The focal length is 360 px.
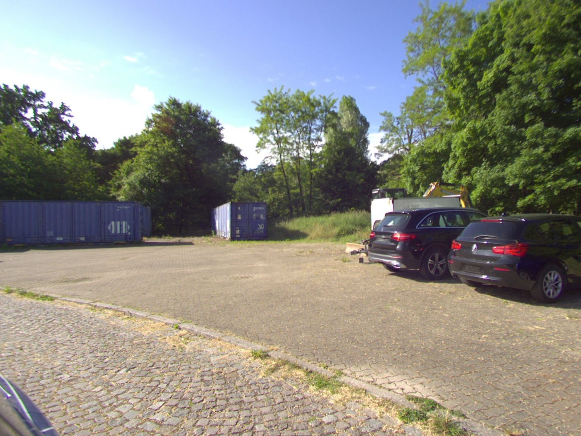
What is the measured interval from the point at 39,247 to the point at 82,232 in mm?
2186

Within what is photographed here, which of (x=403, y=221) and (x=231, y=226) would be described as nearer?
(x=403, y=221)

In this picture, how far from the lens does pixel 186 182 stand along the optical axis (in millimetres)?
47329

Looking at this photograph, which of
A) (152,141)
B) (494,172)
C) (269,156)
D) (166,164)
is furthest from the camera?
(166,164)

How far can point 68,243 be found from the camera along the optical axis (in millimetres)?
21782

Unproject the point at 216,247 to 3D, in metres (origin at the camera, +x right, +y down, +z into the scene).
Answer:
(-3.75, 1.47, 18.76)

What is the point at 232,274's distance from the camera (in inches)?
396

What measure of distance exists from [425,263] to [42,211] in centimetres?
2180

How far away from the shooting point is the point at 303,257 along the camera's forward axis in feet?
43.2

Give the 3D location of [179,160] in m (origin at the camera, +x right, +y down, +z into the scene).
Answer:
(-10.59, -5.38, 35.10)

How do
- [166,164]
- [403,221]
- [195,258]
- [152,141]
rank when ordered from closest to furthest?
[403,221] → [195,258] → [152,141] → [166,164]

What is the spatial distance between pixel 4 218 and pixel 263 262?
17124mm

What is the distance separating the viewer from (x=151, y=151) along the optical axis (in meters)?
35.6

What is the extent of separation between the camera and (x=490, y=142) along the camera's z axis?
2417 centimetres

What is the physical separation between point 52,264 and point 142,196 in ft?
80.9

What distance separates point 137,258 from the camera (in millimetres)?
14543

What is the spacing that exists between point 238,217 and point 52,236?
10691mm

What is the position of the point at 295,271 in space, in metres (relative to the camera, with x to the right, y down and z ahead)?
(0.14, 1.43, 9.90)

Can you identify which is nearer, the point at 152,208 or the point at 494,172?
the point at 494,172

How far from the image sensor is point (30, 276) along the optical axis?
1038 cm

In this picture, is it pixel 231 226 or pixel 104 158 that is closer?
pixel 231 226

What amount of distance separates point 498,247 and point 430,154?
21950 millimetres

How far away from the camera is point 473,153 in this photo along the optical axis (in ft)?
77.1
